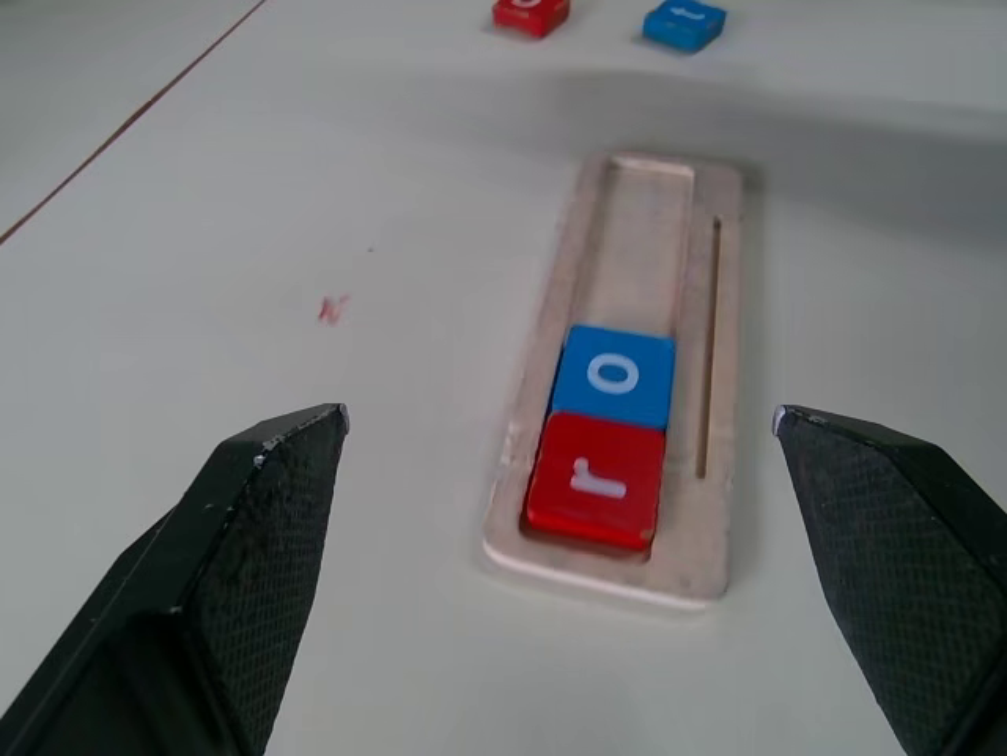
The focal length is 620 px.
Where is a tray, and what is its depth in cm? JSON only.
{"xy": [713, 520], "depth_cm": 15.5}
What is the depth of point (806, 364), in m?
0.189
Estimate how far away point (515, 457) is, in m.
0.166
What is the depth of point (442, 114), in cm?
26.7
